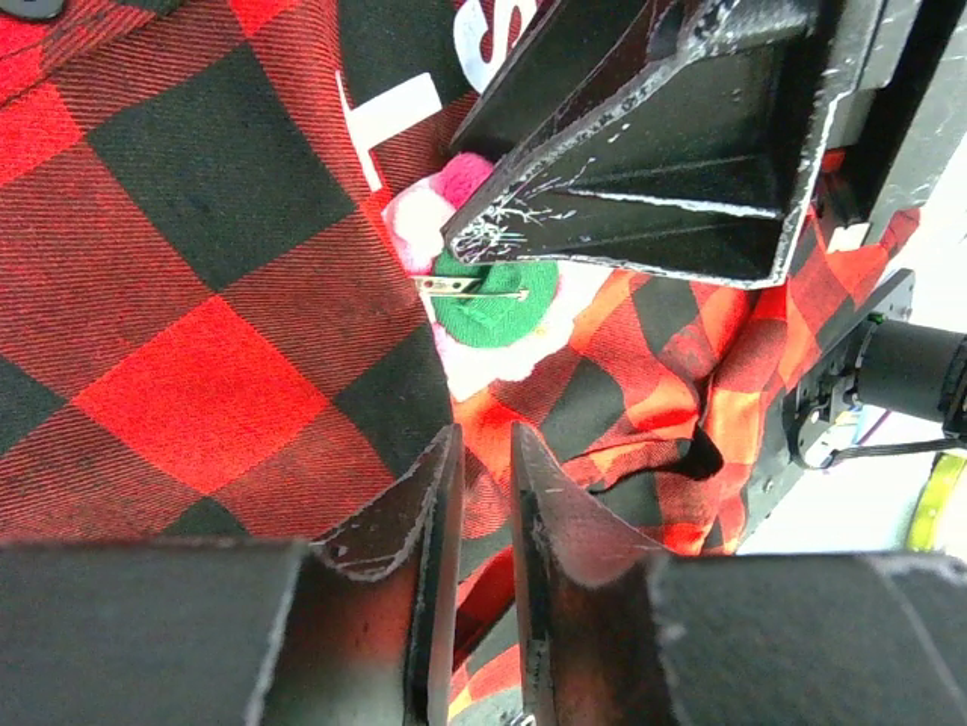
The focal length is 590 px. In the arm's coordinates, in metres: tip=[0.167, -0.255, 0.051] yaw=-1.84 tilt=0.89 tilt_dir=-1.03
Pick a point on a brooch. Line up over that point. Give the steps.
Brooch: at (484, 310)
Spot straight below the gripper: (431, 415)
Error right in the picture ≈ 0.026 m
Error up in the picture ≈ 0.025 m
Picture right, in the arm's axes = (cos(yaw), sin(yaw)) = (cos(-1.84), sin(-1.84)) = (-0.266, -0.964)
Picture up, in the arm's axes = (-sin(yaw), cos(yaw)) = (0.964, -0.266)
Move = error right × picture right + error up × picture up = 0.026 × (-0.266, -0.964) + 0.025 × (0.964, -0.266) = (0.017, -0.032) m
Target = tip + move = (0.167, -0.255) + (0.017, -0.032) = (0.184, -0.287) m
Distance to move = √(0.017² + (-0.032)²) = 0.036 m
Lined up to begin with (within 0.02 m)? 0.036 ≥ 0.02, so no
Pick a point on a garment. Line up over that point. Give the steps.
Garment: at (183, 348)
Spot straight below the gripper: (431, 415)
Error right in the picture ≈ -0.058 m
Error up in the picture ≈ 0.026 m
Picture right, in the arm's axes = (cos(yaw), sin(yaw)) = (cos(-1.84), sin(-1.84)) = (-0.266, -0.964)
Picture up, in the arm's axes = (-sin(yaw), cos(yaw)) = (0.964, -0.266)
Move = error right × picture right + error up × picture up = -0.058 × (-0.266, -0.964) + 0.026 × (0.964, -0.266) = (0.040, 0.049) m
Target = tip + move = (0.167, -0.255) + (0.040, 0.049) = (0.207, -0.206) m
Distance to move = √(0.040² + 0.049²) = 0.063 m
Lined up to begin with (within 0.02 m)? 0.063 ≥ 0.02, so no
